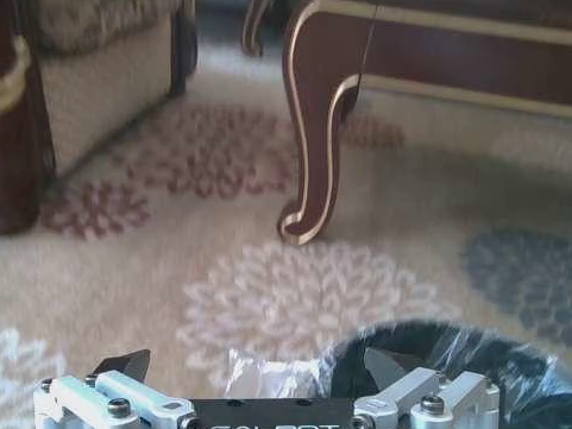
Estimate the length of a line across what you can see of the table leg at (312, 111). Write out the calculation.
True size ≈ 39.3 cm
Edges: (285, 240), (333, 13)
Size in pixels = sqrt((333 - 285)^2 + (240 - 13)^2) = 232 px
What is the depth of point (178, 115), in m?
1.368
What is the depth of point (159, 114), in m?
1.362
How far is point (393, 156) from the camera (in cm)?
126.5
